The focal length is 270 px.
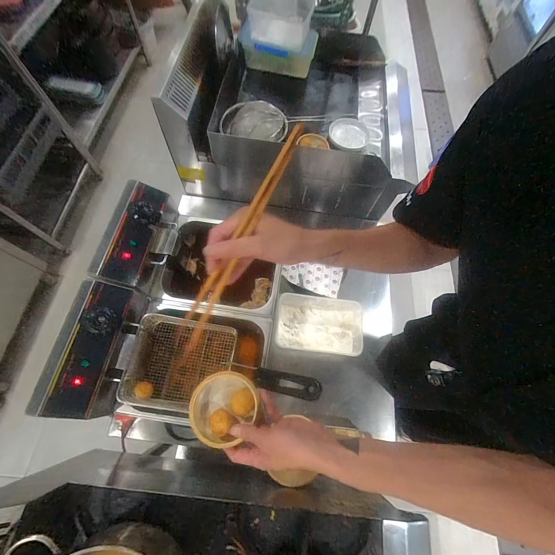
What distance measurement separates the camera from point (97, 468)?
0.652 meters

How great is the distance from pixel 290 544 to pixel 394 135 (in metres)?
2.459

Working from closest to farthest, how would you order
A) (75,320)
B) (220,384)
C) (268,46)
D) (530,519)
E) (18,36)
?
(530,519) → (220,384) → (75,320) → (268,46) → (18,36)

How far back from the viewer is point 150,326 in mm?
603

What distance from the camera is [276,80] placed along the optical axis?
0.936 m

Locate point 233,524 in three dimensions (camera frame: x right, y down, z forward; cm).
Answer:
(-8.1, 45.6, 49.0)

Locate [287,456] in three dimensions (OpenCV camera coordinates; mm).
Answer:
(13, 232, 345)

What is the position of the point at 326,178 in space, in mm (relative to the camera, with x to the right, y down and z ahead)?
(153, -308, 823)

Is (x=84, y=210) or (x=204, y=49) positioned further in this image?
(x=84, y=210)

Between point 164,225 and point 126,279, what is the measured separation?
0.539ft

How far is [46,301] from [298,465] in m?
1.624

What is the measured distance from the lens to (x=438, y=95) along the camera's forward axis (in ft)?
7.075

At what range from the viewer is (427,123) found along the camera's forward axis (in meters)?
2.078

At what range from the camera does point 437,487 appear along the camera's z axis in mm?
298

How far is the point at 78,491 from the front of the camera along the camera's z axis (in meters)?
0.476

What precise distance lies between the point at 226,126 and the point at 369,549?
1.093 m

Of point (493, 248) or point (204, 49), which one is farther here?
point (204, 49)

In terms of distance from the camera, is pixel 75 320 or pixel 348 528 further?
pixel 75 320

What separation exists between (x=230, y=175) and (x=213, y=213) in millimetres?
154

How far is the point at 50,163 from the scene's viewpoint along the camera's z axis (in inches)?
59.41

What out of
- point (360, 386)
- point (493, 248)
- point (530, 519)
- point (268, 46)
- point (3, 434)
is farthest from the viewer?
point (3, 434)

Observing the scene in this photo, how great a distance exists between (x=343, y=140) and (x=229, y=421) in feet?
2.748

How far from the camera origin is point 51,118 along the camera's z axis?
1330 mm
